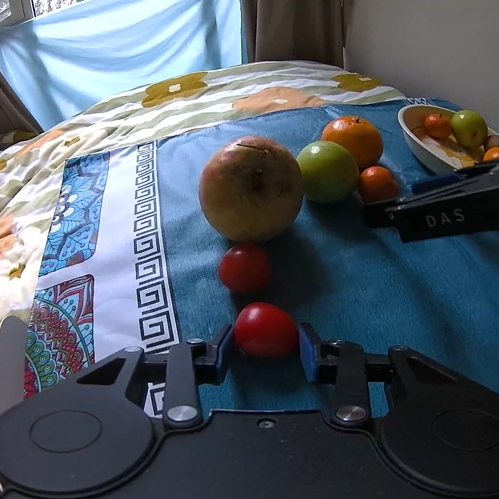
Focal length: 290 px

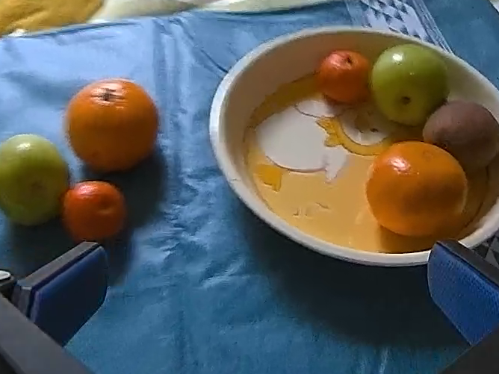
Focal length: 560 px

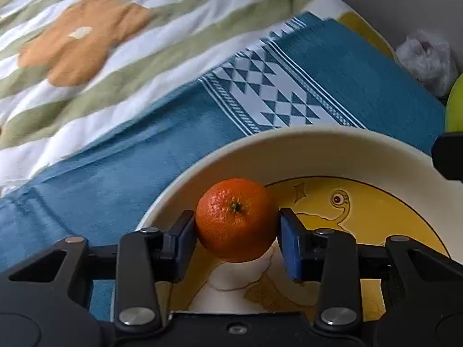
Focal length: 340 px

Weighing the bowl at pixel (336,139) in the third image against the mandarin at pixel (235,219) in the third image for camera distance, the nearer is the mandarin.
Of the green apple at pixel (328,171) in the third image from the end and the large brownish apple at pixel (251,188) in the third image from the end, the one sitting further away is the green apple.
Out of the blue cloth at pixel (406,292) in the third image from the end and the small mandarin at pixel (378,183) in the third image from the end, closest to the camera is the blue cloth.
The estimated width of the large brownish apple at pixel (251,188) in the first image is 7cm.
